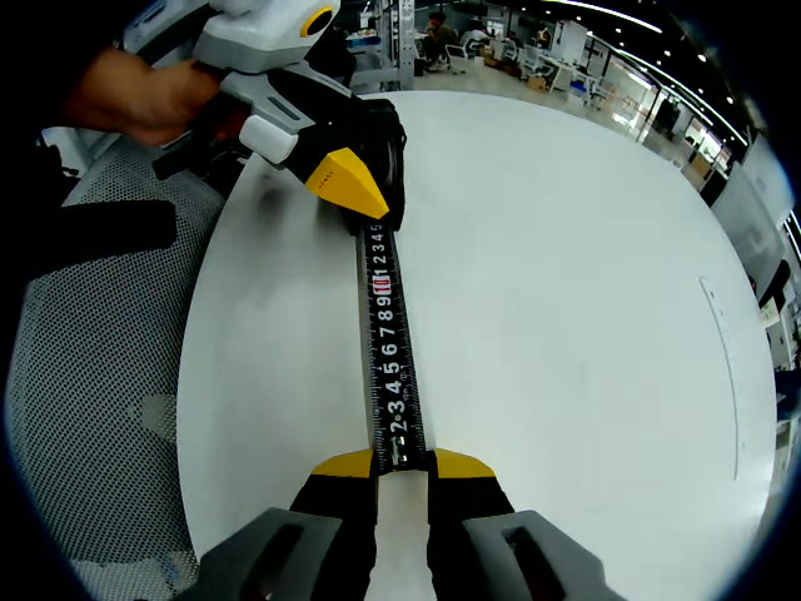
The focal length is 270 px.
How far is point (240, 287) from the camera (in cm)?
16.0
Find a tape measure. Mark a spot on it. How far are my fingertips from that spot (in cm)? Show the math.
Where the fingertips would meet: pixel (412, 438), depth ~ 12.5 cm
Tape measure: pixel (391, 381), depth ~ 12.3 cm
Ahead = object depth - fingertip depth = 12.3 - 12.5 = -0.2 cm
Right of the fingertips ~ -1.0 cm
Down from the fingertips ~ -3.2 cm
Distance = sqrt(ahead**2 + right**2 + down**2) = sqrt((-0.2)**2 + (-1.0)**2 + (-3.2)**2) = 3.4 cm
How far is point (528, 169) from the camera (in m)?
0.224
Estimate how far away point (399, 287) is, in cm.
14.4
